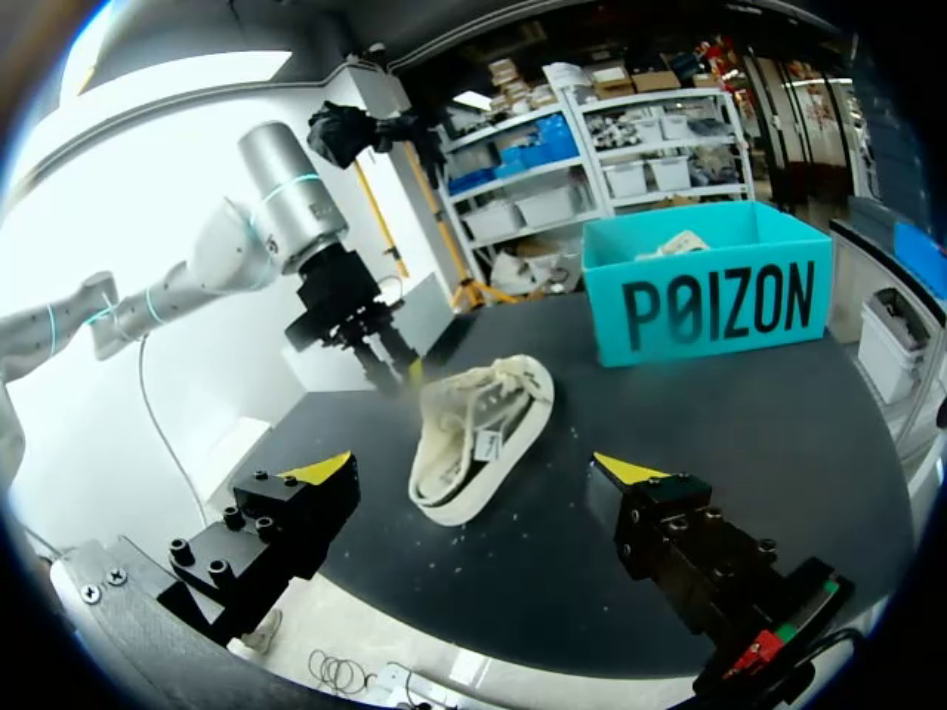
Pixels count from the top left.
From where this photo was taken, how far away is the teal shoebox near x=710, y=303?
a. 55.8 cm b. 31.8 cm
b

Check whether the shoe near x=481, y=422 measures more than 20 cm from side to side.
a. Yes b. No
b

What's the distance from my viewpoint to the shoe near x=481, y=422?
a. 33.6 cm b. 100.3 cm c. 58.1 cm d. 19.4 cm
a

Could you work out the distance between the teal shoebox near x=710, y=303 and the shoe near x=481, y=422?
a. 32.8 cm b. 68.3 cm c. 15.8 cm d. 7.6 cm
a

